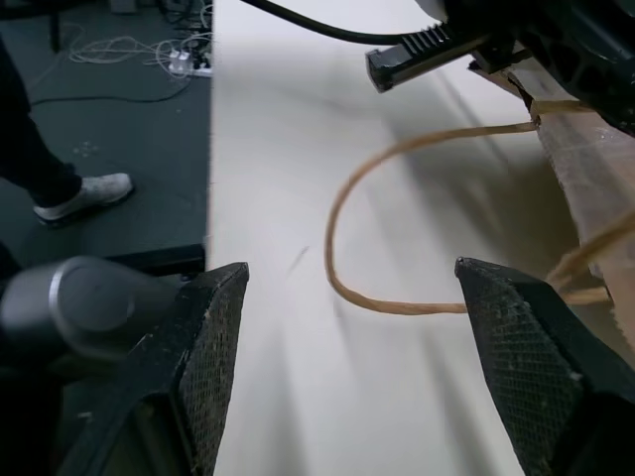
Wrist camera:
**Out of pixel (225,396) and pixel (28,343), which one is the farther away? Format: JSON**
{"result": "pixel (28,343)"}

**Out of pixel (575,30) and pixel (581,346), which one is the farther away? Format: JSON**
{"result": "pixel (575,30)"}

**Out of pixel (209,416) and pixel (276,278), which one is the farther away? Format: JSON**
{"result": "pixel (276,278)"}

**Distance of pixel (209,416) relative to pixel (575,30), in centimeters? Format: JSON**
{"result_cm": 12.9}

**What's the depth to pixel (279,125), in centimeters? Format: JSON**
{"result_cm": 23.6}

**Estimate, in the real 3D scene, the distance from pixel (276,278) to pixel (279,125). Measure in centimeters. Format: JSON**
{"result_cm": 10.5}

